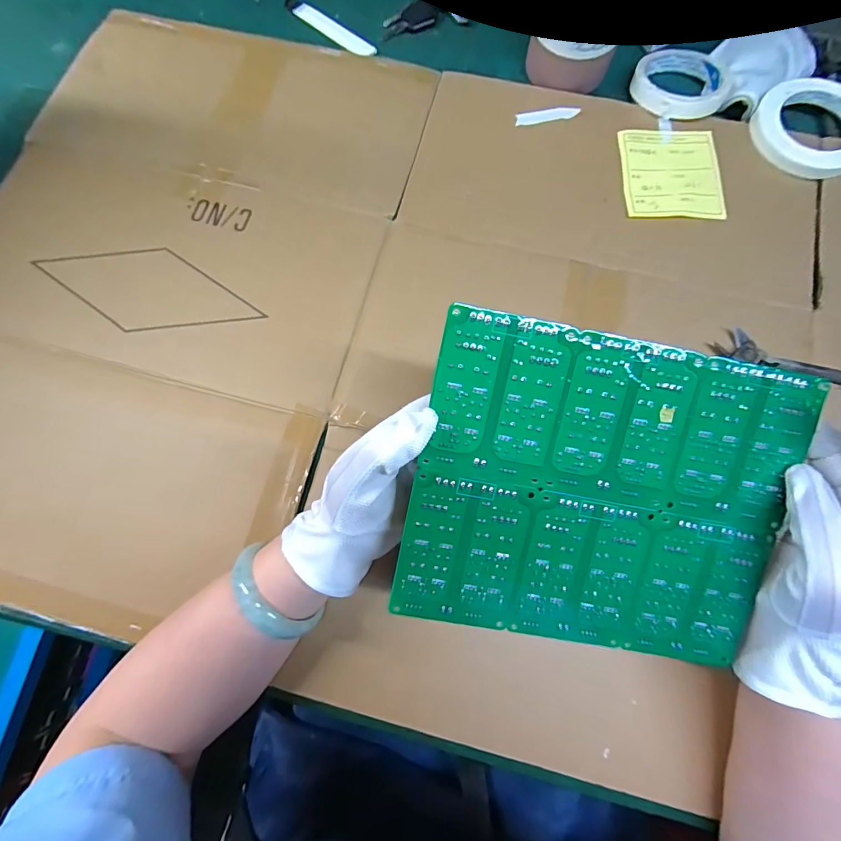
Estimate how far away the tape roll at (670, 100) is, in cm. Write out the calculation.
Opposite edges: (629, 85), (731, 85)
Physical size ≈ 10.6 cm
Apparent size = 731 − 629 = 102 px
Focal length ≈ 410 px
Distance from the camera = focal length × physical size ÷ apparent size = 410 × 10.6 ÷ 102 = 42.6 cm
